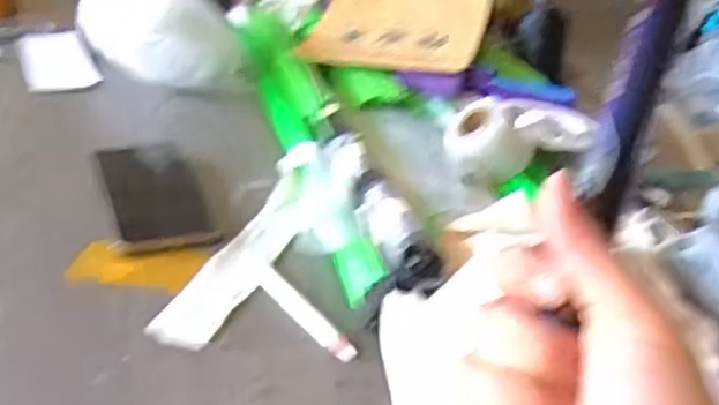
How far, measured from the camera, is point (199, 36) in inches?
32.50

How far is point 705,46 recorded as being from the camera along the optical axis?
2403mm

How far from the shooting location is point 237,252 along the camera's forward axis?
576 millimetres

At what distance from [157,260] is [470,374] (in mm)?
366

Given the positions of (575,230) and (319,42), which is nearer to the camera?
(575,230)

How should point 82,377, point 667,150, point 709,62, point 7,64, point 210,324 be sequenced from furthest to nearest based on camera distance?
point 709,62, point 667,150, point 7,64, point 210,324, point 82,377

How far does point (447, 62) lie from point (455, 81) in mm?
26

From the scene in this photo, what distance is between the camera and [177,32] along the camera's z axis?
812 millimetres

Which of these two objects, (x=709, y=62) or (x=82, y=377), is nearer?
(x=82, y=377)

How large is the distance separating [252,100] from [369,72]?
12.4 cm

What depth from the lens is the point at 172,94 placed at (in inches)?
32.48

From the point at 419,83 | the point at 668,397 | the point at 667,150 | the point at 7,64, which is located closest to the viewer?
the point at 668,397

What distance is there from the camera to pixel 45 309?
0.52 meters

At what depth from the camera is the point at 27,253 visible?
574 millimetres

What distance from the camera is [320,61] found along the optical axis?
856 mm

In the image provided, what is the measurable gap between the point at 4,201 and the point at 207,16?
0.30 m

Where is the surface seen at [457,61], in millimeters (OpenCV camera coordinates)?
(102, -146, 836)

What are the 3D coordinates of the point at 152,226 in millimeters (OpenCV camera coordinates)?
(-152, 18, 603)

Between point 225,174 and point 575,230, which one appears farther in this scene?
point 225,174

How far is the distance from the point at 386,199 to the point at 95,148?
31.0 centimetres

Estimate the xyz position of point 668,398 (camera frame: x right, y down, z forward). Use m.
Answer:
(0.086, 0.055, 0.222)

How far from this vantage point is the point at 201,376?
47.1 centimetres

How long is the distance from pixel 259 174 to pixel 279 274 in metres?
0.15
